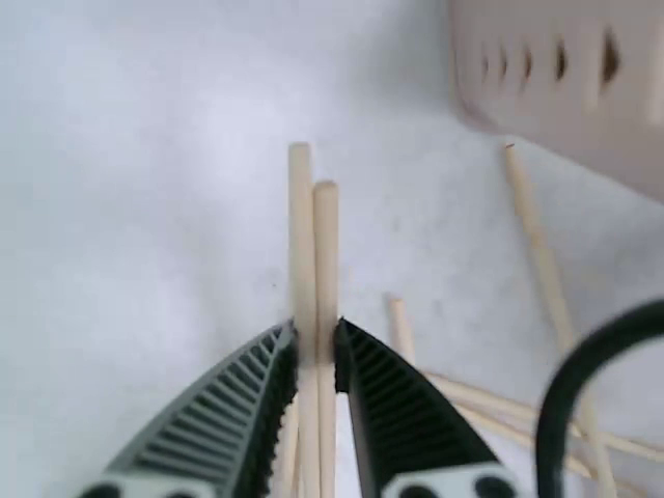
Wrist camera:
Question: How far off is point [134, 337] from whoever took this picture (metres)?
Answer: About 0.203 m.

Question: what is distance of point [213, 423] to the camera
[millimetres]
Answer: About 92 mm.

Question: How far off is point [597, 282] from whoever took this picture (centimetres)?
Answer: About 18.9 cm.

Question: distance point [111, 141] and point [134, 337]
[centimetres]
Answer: About 8.4 cm.

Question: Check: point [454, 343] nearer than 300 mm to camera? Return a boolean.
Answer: True

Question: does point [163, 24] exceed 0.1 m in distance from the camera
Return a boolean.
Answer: True

